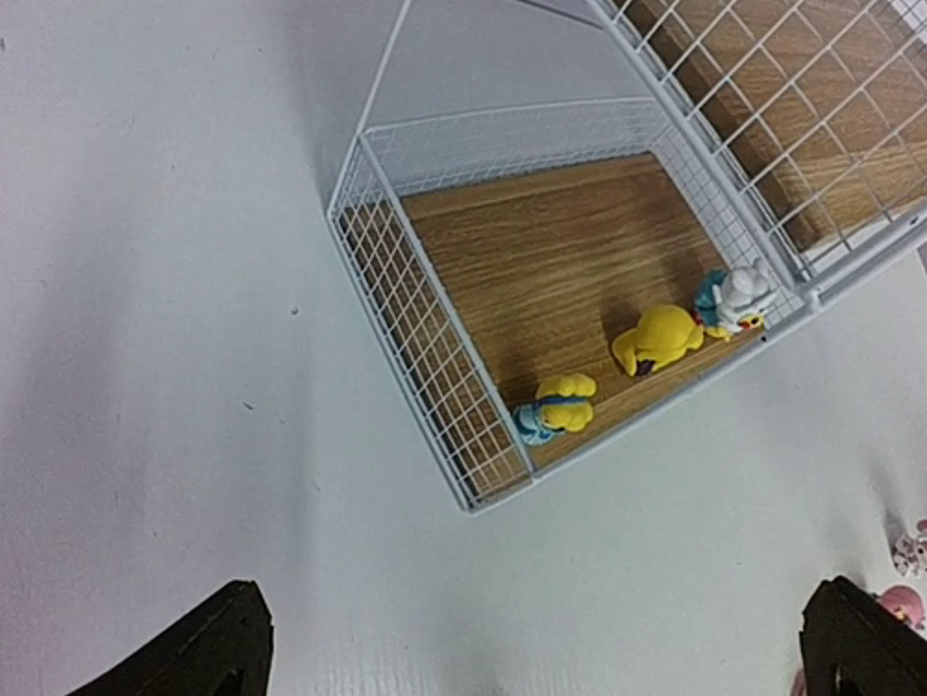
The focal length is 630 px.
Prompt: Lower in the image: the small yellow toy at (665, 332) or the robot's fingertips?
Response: In the image, the robot's fingertips appear lower than the small yellow toy at (665, 332).

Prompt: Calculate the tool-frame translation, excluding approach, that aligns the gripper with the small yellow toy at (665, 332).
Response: It's 7.5cm right and 8.7cm down in the gripper's frame.

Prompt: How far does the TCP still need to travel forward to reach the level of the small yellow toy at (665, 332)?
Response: The small yellow toy at (665, 332) is 26.9cm ahead.

